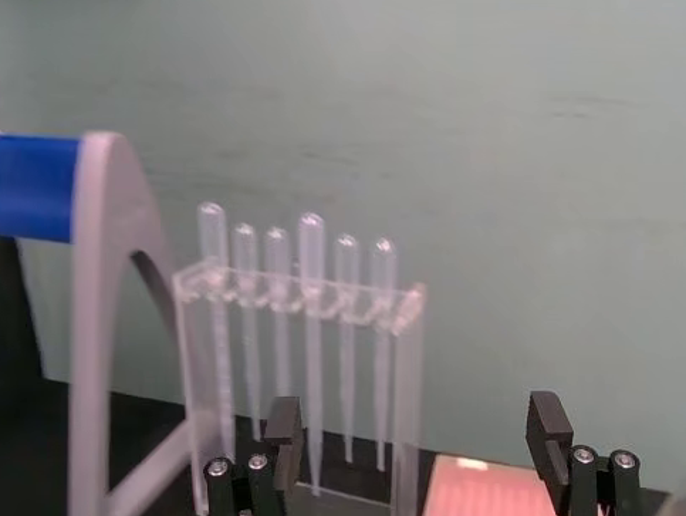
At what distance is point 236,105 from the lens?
0.752 metres

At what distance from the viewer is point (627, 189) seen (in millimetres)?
620

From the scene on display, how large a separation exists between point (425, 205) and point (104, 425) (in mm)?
457

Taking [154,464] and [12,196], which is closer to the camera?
[12,196]

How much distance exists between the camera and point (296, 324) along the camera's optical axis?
2.678ft

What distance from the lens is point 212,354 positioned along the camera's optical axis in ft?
1.288

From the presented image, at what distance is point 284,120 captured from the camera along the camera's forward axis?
29.03 inches

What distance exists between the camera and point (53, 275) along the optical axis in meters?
0.925

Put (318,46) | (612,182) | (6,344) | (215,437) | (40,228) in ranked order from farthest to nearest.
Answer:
(6,344) > (318,46) > (612,182) > (215,437) > (40,228)

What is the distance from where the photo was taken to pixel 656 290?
64.8cm

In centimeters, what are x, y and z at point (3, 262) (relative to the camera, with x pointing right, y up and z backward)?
(-51.1, -0.6, -86.6)

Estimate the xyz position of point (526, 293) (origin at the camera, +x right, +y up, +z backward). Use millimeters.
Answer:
(233, -45, -701)

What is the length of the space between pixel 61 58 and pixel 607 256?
79.0 centimetres

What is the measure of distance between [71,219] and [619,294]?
59.5cm

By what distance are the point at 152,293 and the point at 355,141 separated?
369 mm

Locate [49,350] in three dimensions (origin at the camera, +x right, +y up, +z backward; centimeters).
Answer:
(-49.8, -15.6, -97.6)

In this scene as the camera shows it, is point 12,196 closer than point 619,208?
Yes

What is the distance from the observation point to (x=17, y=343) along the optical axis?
0.902 meters

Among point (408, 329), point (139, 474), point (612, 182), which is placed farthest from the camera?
point (612, 182)

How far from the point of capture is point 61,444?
505 millimetres

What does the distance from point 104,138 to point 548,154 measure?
1.583 feet

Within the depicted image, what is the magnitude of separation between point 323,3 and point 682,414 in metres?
0.684
